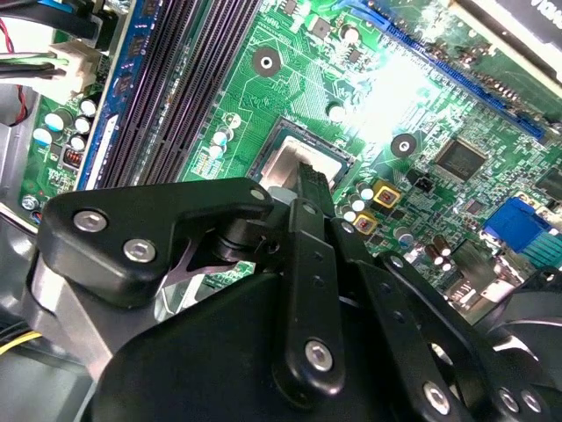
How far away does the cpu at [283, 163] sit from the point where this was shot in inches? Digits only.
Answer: 6.5
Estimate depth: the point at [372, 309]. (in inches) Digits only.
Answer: 3.4
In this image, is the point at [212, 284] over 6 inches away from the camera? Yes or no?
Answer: yes
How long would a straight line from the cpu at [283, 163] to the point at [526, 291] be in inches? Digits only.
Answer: 4.6
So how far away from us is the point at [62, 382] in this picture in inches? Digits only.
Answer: 8.8
